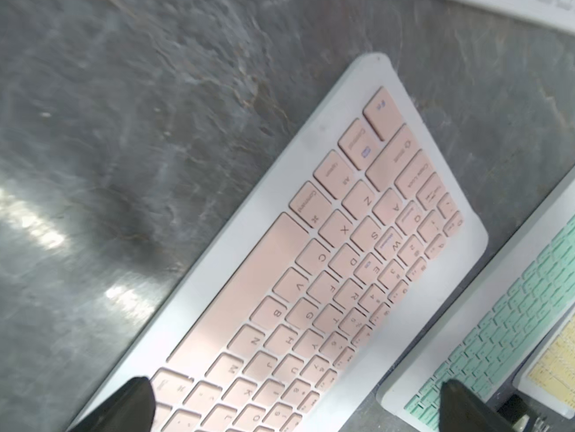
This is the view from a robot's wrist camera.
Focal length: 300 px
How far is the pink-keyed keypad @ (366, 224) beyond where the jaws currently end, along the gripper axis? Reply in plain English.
Ignoring sideways offset, the pink-keyed keypad @ (366, 224) is ahead of the fingertips along the gripper's axis by 0.074 m.
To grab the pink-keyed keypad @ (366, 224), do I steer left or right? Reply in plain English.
For alignment with the pink-keyed keypad @ (366, 224), the direction of travel is right.
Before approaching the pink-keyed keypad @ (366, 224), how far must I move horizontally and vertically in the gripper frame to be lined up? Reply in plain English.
The alignment correction needed for the pink-keyed keypad @ (366, 224) in gripper coordinates is 0.038 m to the right and 0.022 m up.
